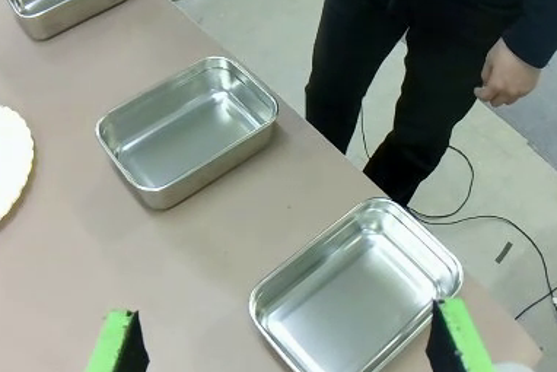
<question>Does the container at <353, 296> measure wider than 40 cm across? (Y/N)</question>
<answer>N.</answer>
